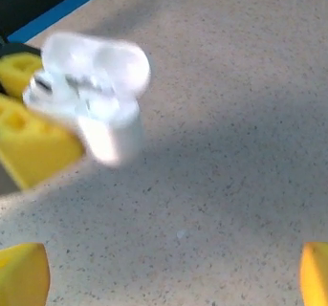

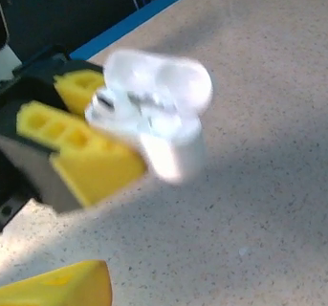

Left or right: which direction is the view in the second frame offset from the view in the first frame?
left

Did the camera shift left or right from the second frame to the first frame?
right

